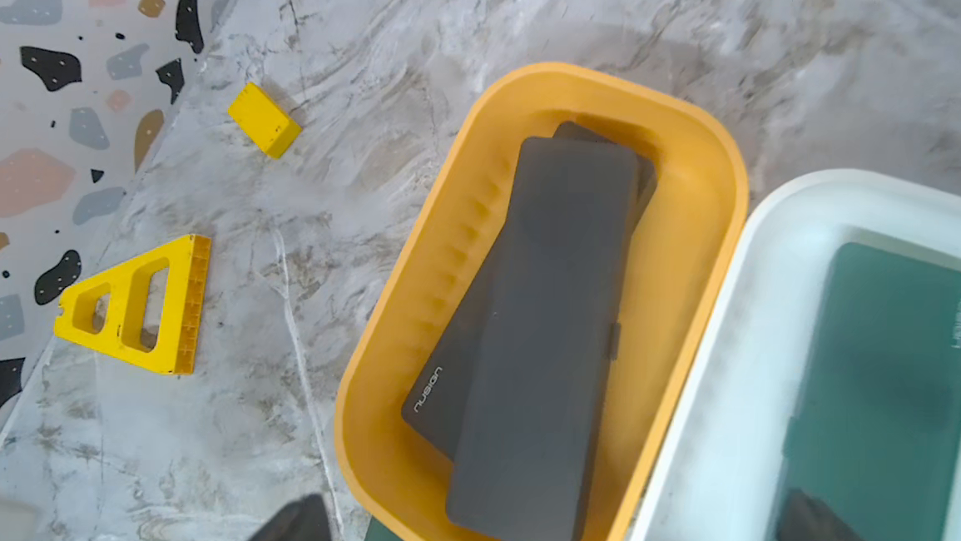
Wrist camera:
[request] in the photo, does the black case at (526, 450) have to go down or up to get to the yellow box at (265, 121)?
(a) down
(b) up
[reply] b
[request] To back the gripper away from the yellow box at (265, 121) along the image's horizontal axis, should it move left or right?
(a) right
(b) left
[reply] a
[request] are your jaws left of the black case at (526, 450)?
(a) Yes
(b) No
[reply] b
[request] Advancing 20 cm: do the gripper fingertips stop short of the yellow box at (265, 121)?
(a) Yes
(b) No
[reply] a
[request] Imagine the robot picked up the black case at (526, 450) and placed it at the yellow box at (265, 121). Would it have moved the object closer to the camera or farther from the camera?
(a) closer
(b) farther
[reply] b
